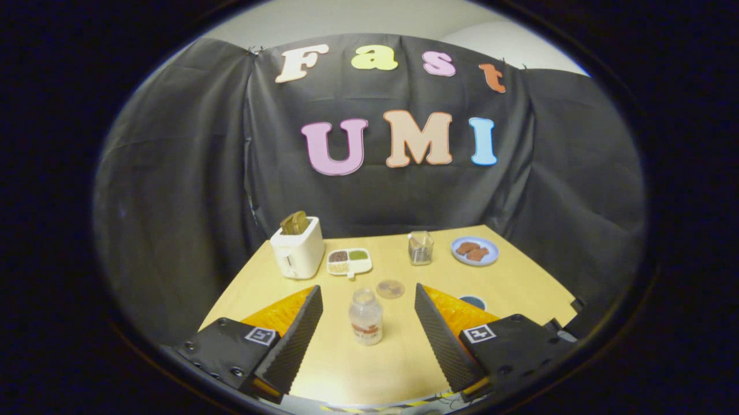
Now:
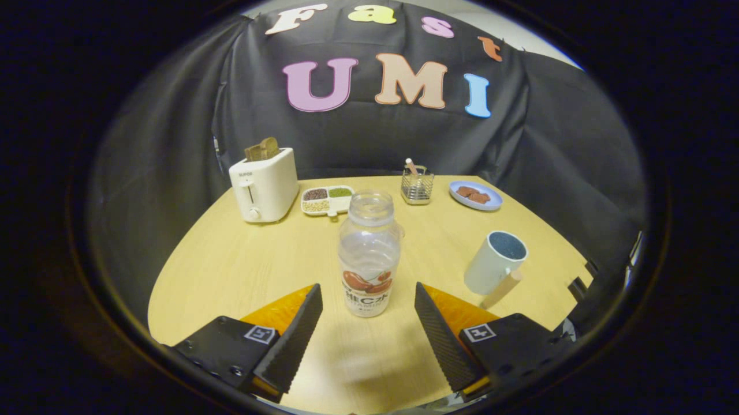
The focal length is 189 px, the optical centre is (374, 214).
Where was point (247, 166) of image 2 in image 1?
[284, 239]
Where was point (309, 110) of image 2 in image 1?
[330, 174]
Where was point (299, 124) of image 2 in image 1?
[322, 186]
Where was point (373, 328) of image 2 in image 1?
[371, 354]
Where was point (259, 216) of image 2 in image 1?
[295, 275]
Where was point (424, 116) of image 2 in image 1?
[432, 173]
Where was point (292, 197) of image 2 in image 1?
[319, 258]
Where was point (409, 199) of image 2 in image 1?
[413, 261]
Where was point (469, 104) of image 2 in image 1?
[475, 152]
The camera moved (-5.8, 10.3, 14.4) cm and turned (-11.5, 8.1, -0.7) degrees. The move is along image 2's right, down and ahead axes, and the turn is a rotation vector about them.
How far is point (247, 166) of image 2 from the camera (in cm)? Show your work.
In image 1: (284, 239)
Lens distortion: too large to triangulate
Estimated depth ≈ 33.7 cm
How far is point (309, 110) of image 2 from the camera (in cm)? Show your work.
In image 1: (330, 174)
Lens distortion: too large to triangulate
Estimated depth ≈ 64.4 cm
